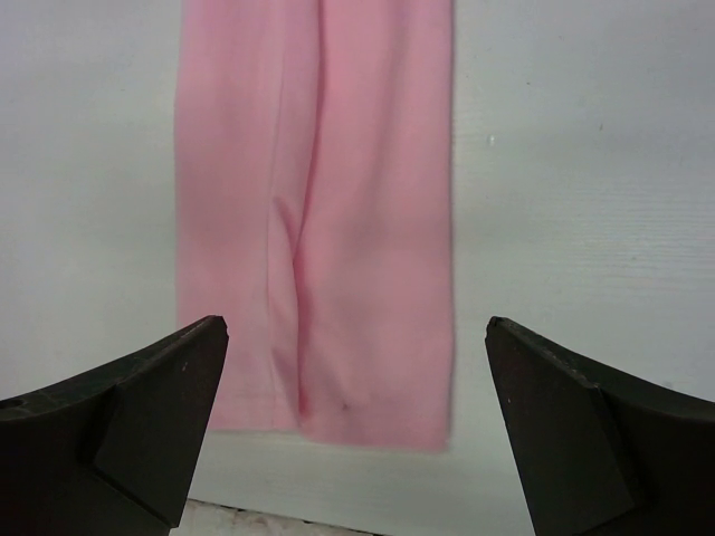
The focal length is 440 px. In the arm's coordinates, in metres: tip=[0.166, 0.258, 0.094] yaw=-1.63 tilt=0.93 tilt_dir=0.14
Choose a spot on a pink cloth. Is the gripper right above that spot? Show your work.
Pink cloth: at (314, 223)
Spot straight below the gripper: (400, 312)
Gap right in the image ≈ -0.048 m
Gap up in the image ≈ 0.049 m
Image right, in the arm's axes = (cos(yaw), sin(yaw)) = (cos(-1.63), sin(-1.63)) = (-0.059, -0.998)
Image up, in the arm's axes = (-sin(yaw), cos(yaw)) = (0.998, -0.059)
Move = gap right × image right + gap up × image up = -0.048 × (-0.059, -0.998) + 0.049 × (0.998, -0.059) = (0.052, 0.045) m
New position = tip + move = (0.166, 0.258) + (0.052, 0.045) = (0.218, 0.303) m
Distance to move = √(0.052² + 0.045²) = 0.069 m
Lined up (within 0.02 m)? 0.069 ≥ 0.02, so no
